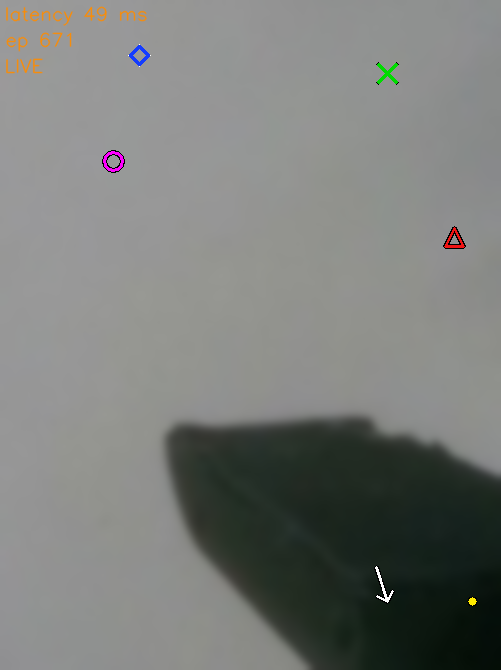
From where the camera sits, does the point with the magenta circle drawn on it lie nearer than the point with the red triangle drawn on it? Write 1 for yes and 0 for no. 0
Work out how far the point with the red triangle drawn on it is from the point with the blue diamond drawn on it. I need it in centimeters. 10.6 centimeters.
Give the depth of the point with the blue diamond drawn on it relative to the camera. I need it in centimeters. 25.3 centimeters.
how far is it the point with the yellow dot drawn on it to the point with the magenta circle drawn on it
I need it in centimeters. 21.0 centimeters.
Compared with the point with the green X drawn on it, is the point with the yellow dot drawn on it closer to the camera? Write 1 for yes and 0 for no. 1
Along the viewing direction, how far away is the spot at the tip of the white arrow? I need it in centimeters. 6.8 centimeters.
